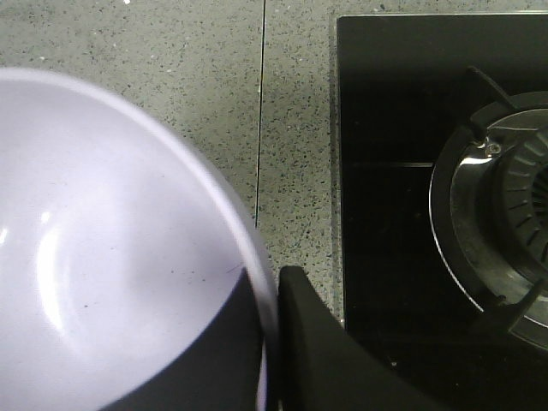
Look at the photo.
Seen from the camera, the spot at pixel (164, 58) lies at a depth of 349 mm.
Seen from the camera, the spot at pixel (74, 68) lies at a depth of 350 mm.
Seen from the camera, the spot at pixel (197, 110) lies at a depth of 329 mm.
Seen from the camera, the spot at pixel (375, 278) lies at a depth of 275 mm.
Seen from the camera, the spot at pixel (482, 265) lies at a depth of 271 mm.
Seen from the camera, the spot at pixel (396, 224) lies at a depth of 288 mm.
